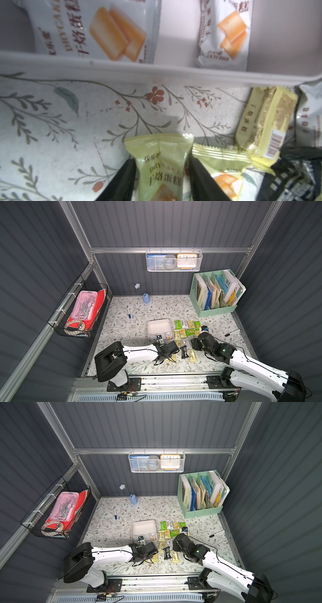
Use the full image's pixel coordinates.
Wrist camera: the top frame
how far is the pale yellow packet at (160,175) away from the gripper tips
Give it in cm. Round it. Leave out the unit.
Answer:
1
